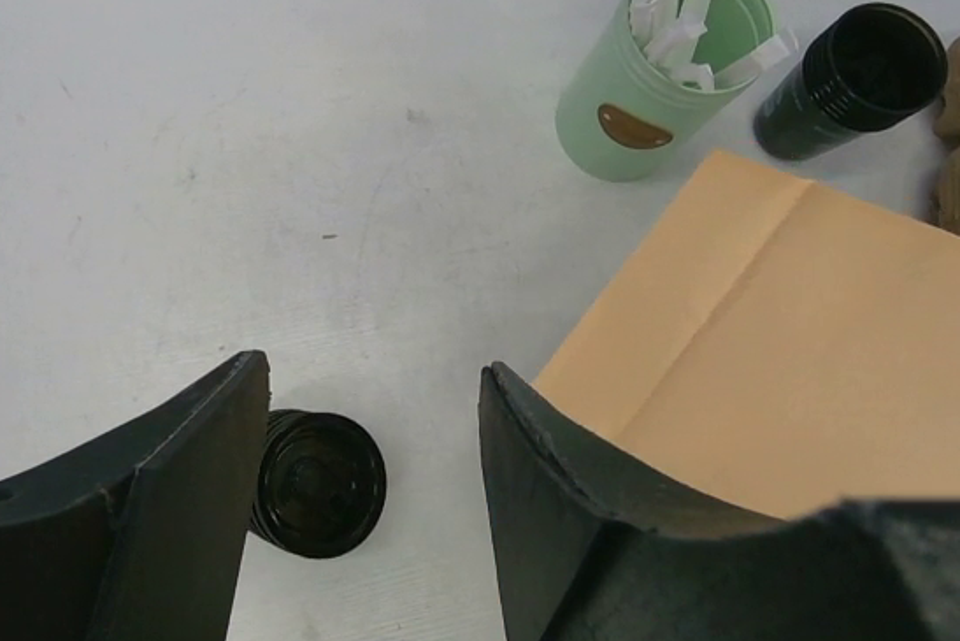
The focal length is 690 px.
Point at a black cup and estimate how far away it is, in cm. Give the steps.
Pixel: (876, 65)
Edge pixels: (819, 37), (871, 131)
Apparent size = sqrt((871 - 819)**2 + (131 - 37)**2) = 107 px
True size ~ 7.9 cm
Distance = focal length * true size / apparent size = 690 * 7.9 / 107 = 50.9 cm
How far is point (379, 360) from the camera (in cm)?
54.5
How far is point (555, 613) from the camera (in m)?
0.08
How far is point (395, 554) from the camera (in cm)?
51.6
